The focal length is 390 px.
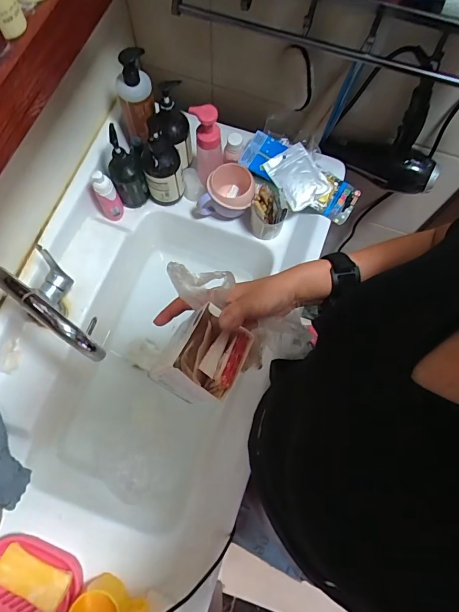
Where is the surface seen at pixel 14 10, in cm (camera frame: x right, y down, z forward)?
(-20.5, -28.2, 36.8)

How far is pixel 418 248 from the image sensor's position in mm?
456

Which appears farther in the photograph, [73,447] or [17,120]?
[73,447]

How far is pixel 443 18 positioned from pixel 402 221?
62.3 centimetres

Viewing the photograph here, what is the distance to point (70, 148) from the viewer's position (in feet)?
2.403

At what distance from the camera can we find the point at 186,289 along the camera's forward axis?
38.3 cm

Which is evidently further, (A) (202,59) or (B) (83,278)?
(A) (202,59)

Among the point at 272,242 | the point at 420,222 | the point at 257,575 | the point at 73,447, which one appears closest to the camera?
the point at 73,447

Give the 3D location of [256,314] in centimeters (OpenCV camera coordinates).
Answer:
(2.8, 0.9, 40.9)

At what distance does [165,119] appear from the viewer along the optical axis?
2.306 ft

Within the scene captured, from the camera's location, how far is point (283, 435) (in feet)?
1.690

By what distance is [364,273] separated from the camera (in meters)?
0.469

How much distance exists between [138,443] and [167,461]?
6.7 cm

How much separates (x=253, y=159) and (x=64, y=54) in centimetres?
42.0

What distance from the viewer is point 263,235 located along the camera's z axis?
79.4 centimetres

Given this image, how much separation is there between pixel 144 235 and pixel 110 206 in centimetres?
12.4

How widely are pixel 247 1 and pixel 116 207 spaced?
41.4 cm

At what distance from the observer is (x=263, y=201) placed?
0.722m

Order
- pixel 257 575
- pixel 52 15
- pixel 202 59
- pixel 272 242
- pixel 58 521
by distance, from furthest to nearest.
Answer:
pixel 257 575 → pixel 202 59 → pixel 272 242 → pixel 58 521 → pixel 52 15

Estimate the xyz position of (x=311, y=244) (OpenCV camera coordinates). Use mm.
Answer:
(175, -132, 827)

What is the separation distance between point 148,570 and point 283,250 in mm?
616

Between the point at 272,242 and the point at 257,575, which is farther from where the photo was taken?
the point at 257,575

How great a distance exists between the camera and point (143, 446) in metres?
0.724
